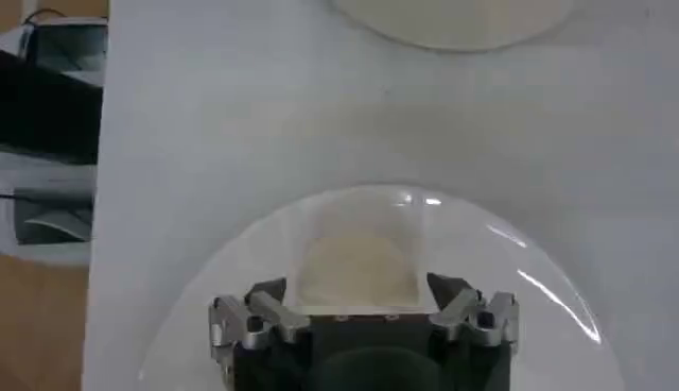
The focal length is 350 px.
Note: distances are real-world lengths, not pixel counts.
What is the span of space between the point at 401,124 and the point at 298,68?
91 millimetres

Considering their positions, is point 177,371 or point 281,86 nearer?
point 177,371

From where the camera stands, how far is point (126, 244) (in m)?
0.24

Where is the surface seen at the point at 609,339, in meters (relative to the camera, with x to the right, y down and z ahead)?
(0.191, 0.099, 0.243)

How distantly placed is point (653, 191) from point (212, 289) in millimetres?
328

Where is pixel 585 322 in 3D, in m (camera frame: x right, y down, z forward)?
(0.165, 0.082, 0.232)

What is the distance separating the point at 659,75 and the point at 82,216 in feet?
3.18

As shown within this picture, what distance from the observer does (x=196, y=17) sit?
27.2 cm

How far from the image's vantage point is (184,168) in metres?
0.25

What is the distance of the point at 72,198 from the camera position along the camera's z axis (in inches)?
29.92

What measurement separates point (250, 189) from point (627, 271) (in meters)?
0.28

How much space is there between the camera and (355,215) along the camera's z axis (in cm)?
23.4

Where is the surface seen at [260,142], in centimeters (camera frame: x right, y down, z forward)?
(-6.1, -4.3, 25.8)

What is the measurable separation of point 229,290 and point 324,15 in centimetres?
22.0

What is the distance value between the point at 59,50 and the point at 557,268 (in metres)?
1.11

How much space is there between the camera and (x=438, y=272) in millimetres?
239

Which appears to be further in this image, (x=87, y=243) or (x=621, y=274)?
(x=87, y=243)

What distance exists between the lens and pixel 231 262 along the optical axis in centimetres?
22.4

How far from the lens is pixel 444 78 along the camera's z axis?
0.883 ft

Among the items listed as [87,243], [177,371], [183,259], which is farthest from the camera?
[87,243]

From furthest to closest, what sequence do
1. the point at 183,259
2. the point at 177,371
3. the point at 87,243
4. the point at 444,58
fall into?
1. the point at 87,243
2. the point at 444,58
3. the point at 183,259
4. the point at 177,371

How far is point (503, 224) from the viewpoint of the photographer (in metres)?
0.23

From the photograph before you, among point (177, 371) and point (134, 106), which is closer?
point (177, 371)
